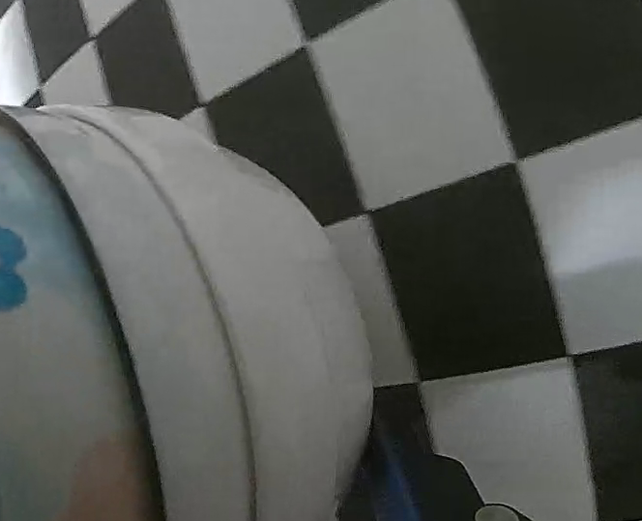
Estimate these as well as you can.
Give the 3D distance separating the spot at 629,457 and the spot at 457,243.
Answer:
From the spot at 629,457 to the spot at 457,243 it is 6.1 cm.
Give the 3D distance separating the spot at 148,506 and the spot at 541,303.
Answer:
From the spot at 148,506 to the spot at 541,303 it is 8.5 cm.
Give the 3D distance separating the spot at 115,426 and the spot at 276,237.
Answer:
From the spot at 115,426 to the spot at 276,237 it is 4.6 cm.
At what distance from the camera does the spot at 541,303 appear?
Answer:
The estimated depth of the spot at 541,303 from the camera is 11.8 cm.
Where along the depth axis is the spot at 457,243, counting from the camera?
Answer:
In this image, the depth of the spot at 457,243 is roughly 12.6 cm.
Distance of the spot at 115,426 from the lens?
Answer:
Looking through the camera, the spot at 115,426 is about 7.1 cm away.
